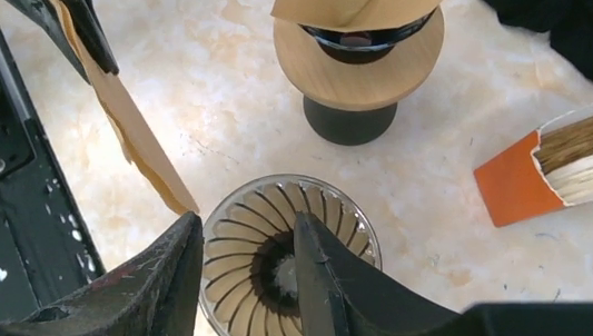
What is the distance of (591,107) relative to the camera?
0.333 meters

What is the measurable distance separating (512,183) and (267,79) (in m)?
0.250

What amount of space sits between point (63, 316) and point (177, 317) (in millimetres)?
32

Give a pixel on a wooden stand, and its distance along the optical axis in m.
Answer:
(358,73), 0.333 m

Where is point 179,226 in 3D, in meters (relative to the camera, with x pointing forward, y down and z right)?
(0.126, 0.015, -0.031)

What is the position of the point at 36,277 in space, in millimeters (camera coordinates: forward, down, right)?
(451, 107, -253)

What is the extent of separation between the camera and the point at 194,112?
49.2cm

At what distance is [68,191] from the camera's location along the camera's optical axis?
48.3cm

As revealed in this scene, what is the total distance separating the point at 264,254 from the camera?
13.48 inches

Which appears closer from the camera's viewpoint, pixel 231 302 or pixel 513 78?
pixel 231 302

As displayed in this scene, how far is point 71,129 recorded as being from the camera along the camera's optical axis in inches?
19.56

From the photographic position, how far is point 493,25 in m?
0.495

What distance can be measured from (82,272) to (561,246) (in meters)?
0.437

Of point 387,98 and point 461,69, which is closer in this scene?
point 387,98

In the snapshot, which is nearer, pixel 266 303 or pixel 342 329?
pixel 342 329

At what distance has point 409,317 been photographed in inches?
2.89

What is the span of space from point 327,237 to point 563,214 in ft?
1.292

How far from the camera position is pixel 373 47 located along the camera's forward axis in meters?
0.282
